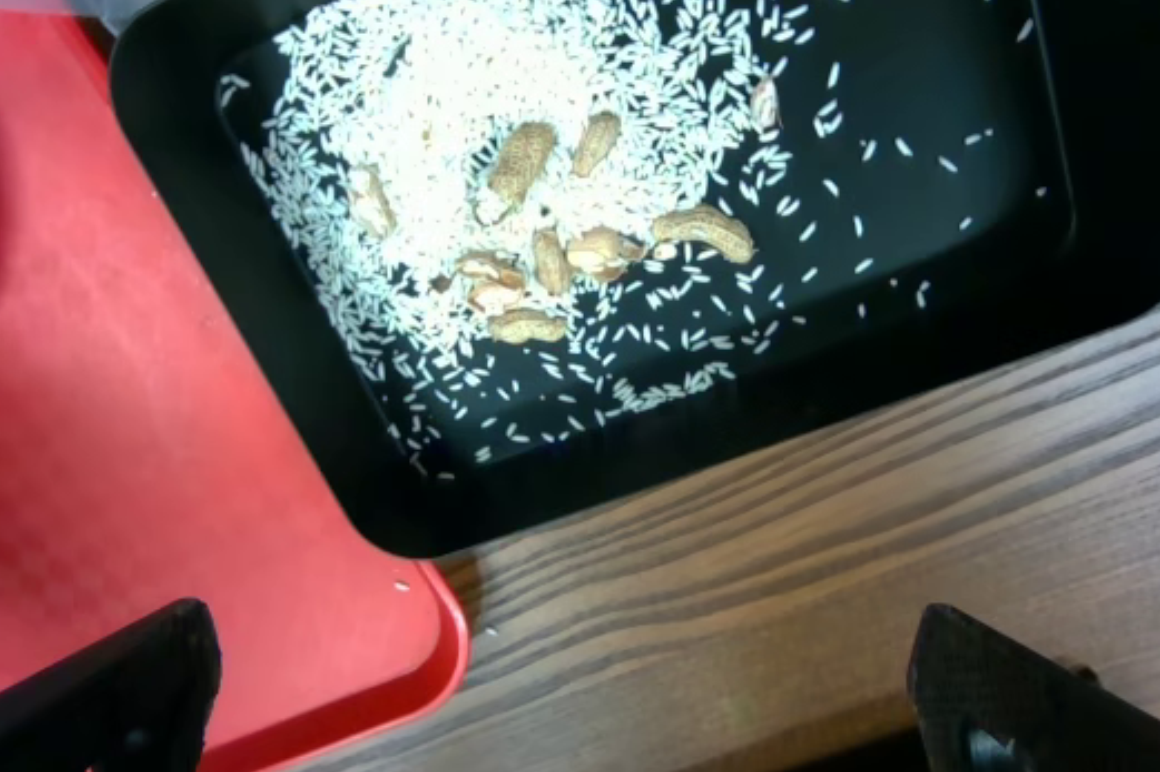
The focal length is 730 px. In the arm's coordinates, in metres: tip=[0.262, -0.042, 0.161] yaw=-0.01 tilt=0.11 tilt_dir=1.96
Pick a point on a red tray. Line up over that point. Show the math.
Red tray: at (92, 486)
Spot straight below the gripper: (586, 318)
Error right in the picture: about -0.202 m
Error up in the picture: about -0.075 m
Picture right, in the arm's axes = (cos(yaw), sin(yaw)) = (cos(-0.01), sin(-0.01)) = (1.000, -0.010)
Picture up, in the arm's axes = (-sin(yaw), cos(yaw)) = (0.010, 1.000)
Move = error right * picture right + error up * picture up = -0.202 * (1.000, -0.010) + (-0.075) * (0.010, 1.000) = (-0.203, -0.073) m
Goal = tip + move = (0.262, -0.042) + (-0.203, -0.073) = (0.059, -0.115) m
Length of the move = sqrt((-0.203)^2 + (-0.073)^2) = 0.216 m
Lined up before moving (within 0.02 m)? 0.216 >= 0.02, so no
